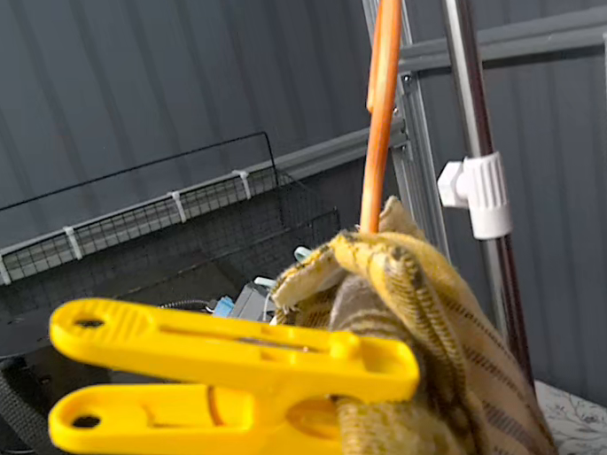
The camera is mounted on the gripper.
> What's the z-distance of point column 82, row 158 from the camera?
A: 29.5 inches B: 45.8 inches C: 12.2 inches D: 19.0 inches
A
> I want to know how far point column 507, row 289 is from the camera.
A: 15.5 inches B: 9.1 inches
A
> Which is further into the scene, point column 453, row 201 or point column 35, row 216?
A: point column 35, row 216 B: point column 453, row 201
A
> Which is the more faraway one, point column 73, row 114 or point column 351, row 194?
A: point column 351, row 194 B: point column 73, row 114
A
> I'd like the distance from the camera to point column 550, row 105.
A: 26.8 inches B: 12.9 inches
A
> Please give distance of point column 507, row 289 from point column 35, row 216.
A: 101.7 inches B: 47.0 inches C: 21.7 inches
C
